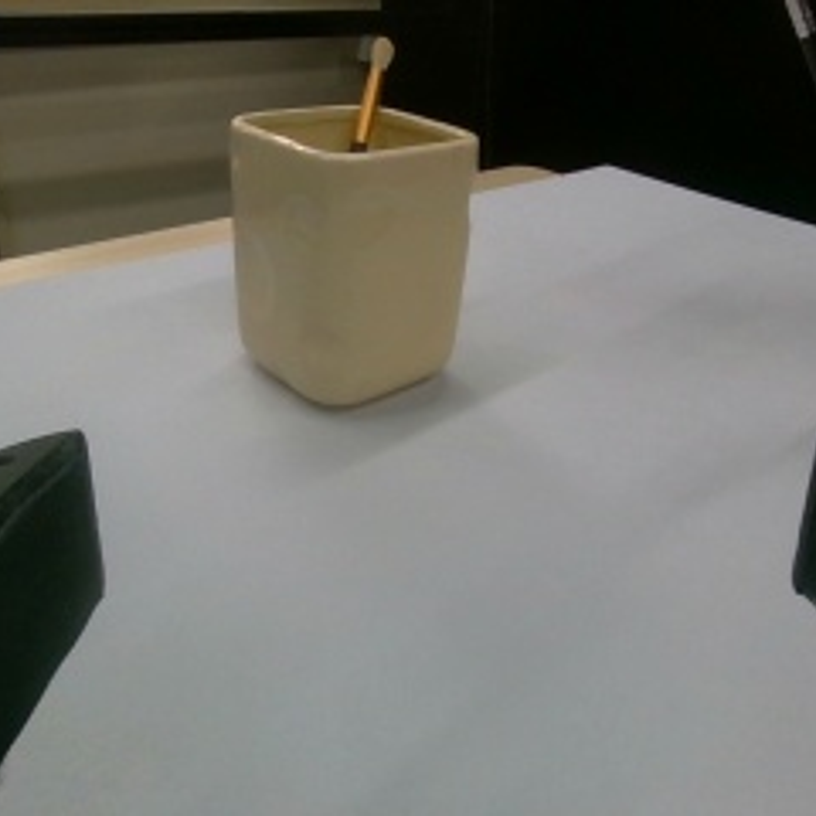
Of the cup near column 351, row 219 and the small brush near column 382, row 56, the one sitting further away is the small brush.
